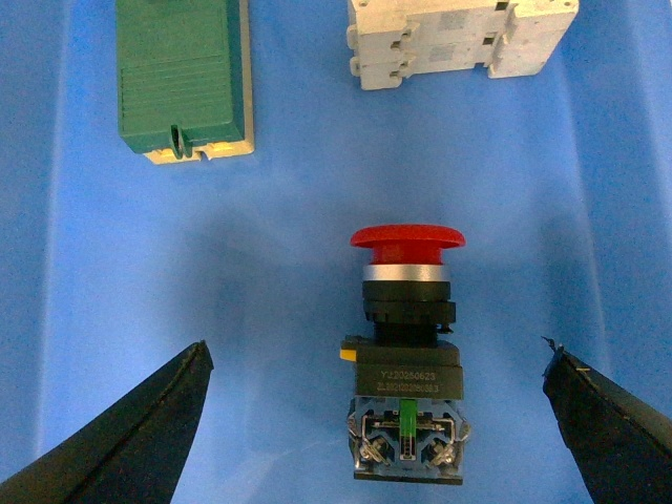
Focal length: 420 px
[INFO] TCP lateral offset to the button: Right: 1.1 cm.
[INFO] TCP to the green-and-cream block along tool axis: 8.7 cm.
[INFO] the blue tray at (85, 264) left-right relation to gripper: Left.
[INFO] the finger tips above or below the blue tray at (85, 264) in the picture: Below.
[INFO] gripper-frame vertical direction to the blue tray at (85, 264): Down.
